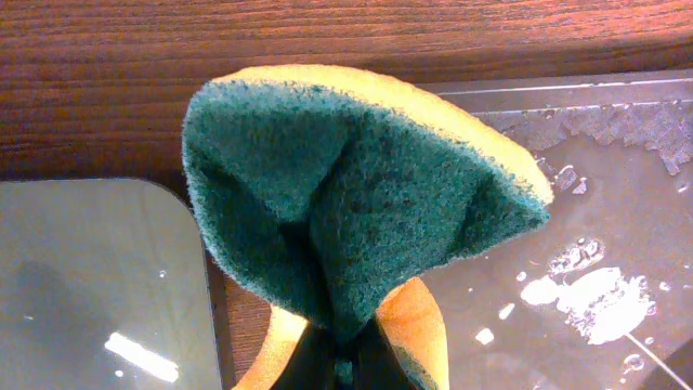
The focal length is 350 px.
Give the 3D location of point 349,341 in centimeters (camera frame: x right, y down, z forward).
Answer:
(0.0, 3.0, 7.1)

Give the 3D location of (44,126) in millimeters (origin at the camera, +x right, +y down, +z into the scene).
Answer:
(-138, -32, 159)

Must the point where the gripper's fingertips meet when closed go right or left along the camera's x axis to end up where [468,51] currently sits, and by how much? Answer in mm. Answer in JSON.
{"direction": "right", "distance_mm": 57}

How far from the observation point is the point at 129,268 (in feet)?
0.590

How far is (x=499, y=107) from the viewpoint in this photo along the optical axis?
16.9 centimetres

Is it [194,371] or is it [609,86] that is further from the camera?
[194,371]

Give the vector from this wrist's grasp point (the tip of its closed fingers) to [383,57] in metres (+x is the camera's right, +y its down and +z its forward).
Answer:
(0.018, -0.097, 0.066)

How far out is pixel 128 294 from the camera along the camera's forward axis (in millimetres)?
184

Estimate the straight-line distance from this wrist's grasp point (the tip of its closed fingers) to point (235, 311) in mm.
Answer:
120

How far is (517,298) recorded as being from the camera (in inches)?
8.01

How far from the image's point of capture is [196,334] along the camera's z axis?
0.194 m

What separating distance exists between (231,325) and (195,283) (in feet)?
0.107

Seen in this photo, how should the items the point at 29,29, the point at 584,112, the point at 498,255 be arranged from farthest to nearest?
the point at 498,255 > the point at 584,112 > the point at 29,29

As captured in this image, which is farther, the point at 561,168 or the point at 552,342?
the point at 552,342

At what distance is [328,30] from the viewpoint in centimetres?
15.6

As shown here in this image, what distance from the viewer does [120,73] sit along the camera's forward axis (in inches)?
6.11

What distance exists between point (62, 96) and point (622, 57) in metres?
0.262

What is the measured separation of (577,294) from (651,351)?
7.3 centimetres

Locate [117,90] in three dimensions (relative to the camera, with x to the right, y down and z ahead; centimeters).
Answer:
(-10.4, -4.7, 15.7)

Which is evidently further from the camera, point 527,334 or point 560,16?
point 527,334

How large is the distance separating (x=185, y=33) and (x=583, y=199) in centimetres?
21.4

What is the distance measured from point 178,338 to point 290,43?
16.7 centimetres

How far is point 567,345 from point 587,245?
68mm

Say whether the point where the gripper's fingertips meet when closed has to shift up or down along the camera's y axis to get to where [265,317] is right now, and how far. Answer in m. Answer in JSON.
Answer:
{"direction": "down", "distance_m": 0.035}

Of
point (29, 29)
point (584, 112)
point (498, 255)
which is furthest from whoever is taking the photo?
point (498, 255)

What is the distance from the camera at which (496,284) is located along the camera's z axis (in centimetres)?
20.0

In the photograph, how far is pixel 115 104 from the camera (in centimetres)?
15.9
